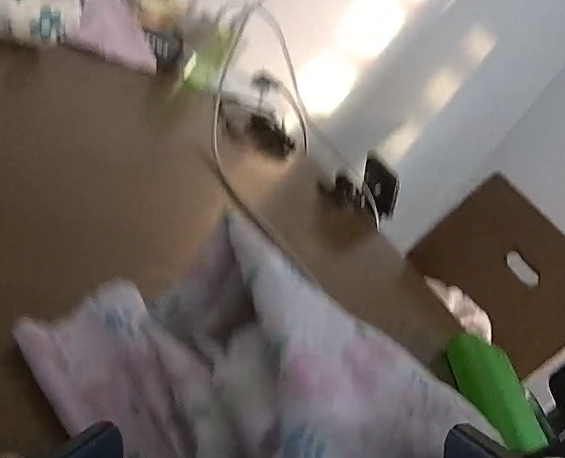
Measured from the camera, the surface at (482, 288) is 39.4 inches away.
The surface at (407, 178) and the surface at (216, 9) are 27.2 inches apart.
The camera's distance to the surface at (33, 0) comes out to 15.6 inches.
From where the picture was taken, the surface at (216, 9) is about 31.6 inches away.
